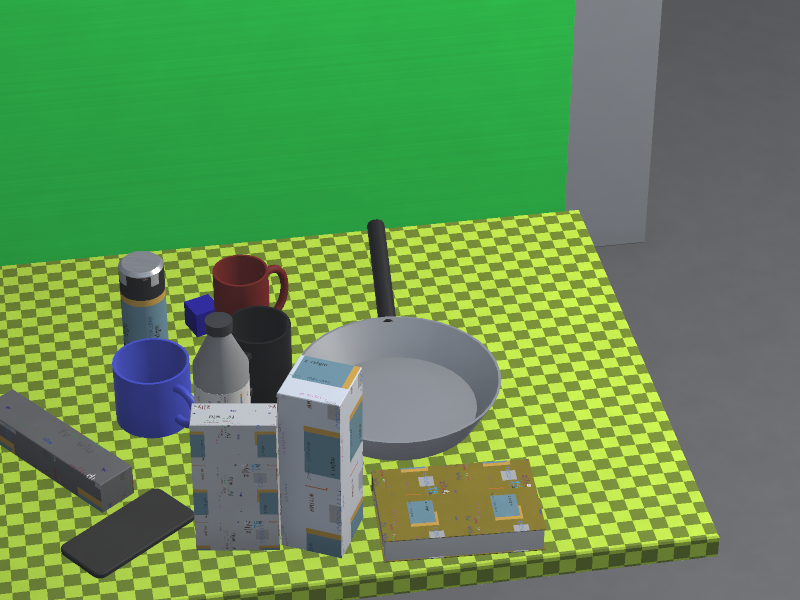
camera to the spot at pixel (265, 499) distance pls
A. 5.22 metres
B. 1.32 metres
C. 0.67 metres
D. 2.63 metres
D

How far apart are the phone at (127, 533) and the book at (457, 510) in real space, point to point?
A. 0.36 metres
B. 0.16 metres
C. 0.03 metres
D. 0.07 metres
A

What depth would a depth sensor at the camera report for the phone at (127, 533)?
A. 1.43 metres
B. 2.68 metres
B

What distance separates the box at (235, 476) from the camera?
A. 2.61 metres
B. 0.59 metres
C. 1.24 metres
D. 0.28 metres
A

Report the depth value at the book at (457, 510).
A. 4.45 metres
B. 7.39 metres
C. 2.68 metres
C

